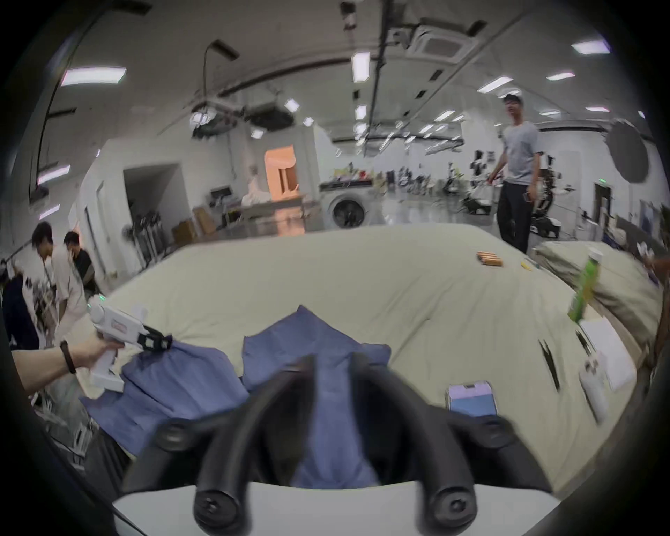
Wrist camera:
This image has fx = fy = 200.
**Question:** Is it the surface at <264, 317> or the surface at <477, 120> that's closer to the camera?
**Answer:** The surface at <264, 317>

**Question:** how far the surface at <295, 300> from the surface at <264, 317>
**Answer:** Approximately 9 centimeters

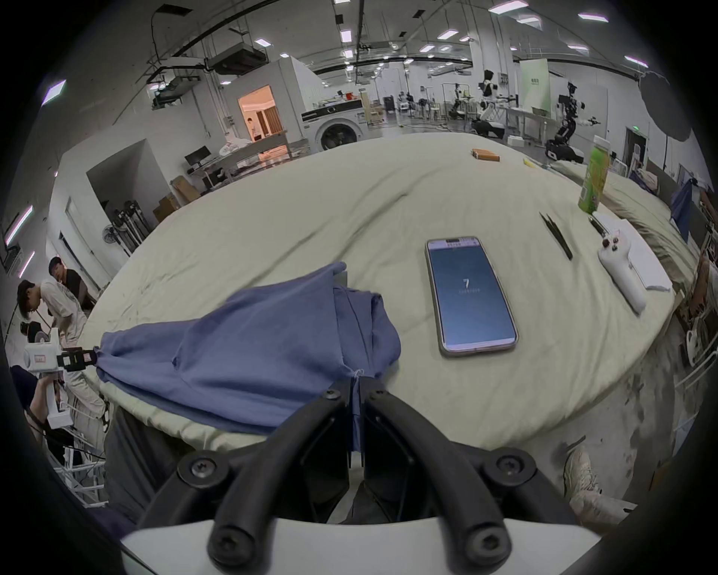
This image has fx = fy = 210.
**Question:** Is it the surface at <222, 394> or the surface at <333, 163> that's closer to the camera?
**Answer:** The surface at <222, 394>

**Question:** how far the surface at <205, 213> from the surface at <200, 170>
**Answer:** Approximately 599 centimeters

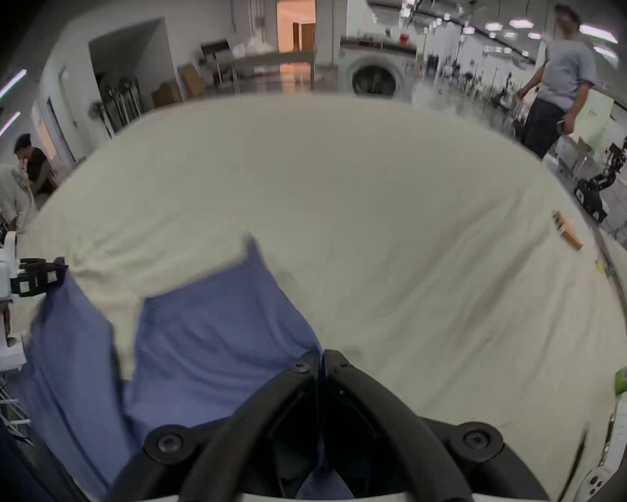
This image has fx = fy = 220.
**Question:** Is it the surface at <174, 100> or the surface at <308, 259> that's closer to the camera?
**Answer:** The surface at <308, 259>

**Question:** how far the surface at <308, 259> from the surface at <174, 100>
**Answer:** Approximately 586 centimeters

